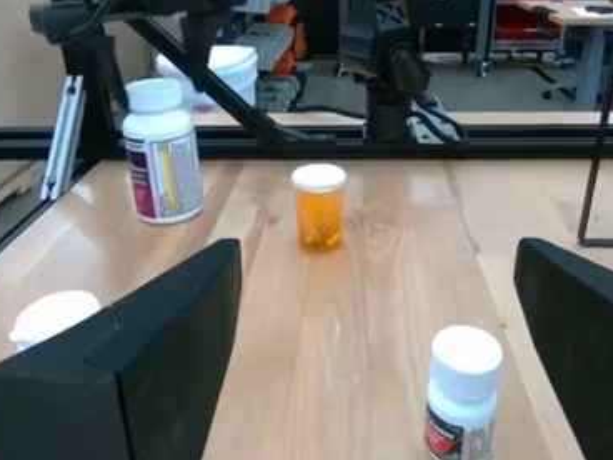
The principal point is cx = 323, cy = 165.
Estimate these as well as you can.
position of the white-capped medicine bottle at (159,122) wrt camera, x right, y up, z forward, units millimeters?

(-148, 39, 479)

